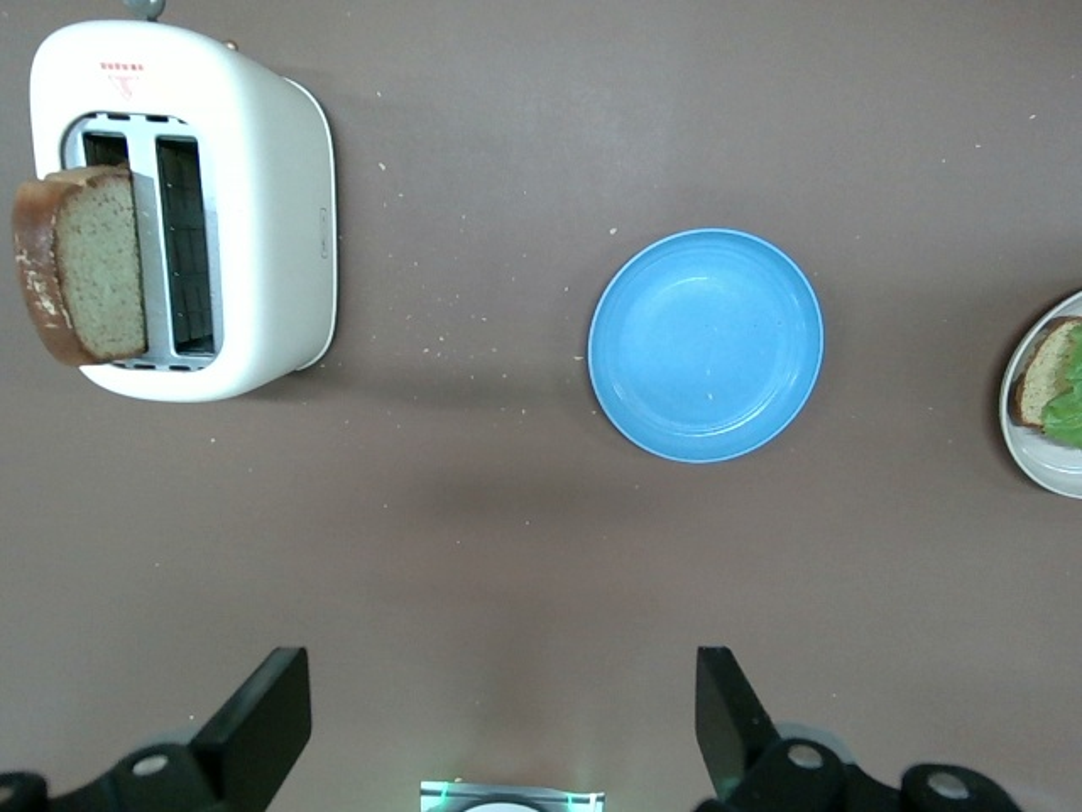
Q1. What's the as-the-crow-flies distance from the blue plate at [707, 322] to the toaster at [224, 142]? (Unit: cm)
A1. 38.0 centimeters

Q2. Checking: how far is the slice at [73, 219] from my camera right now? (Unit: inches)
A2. 13.3 inches

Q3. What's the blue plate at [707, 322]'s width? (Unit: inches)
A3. 7.8 inches

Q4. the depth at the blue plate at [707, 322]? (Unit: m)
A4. 0.559 meters

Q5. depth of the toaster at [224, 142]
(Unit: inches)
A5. 14.9 inches

